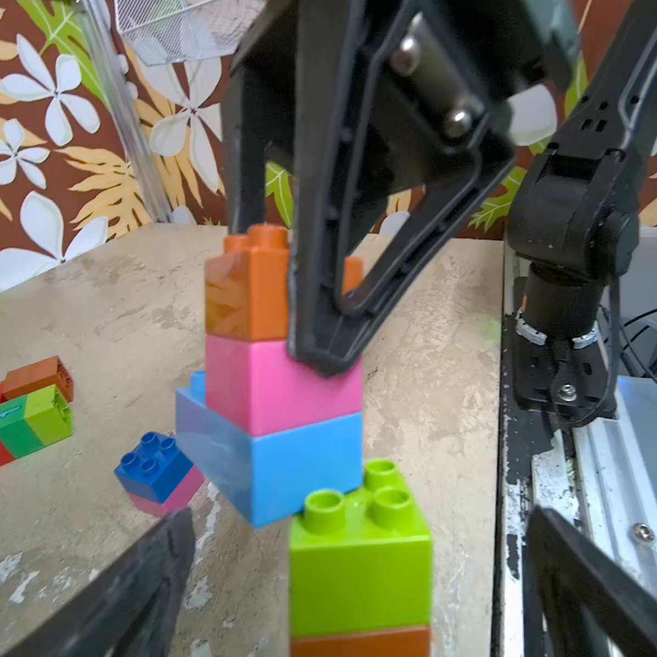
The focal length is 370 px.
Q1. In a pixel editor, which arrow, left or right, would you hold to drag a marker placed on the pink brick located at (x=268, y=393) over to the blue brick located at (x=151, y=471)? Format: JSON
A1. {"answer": "left"}

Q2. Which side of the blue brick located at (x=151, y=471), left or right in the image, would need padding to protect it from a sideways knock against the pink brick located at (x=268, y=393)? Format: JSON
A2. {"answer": "right"}

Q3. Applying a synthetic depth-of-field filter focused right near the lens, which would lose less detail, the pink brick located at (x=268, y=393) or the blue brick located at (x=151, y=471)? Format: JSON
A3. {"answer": "the pink brick"}

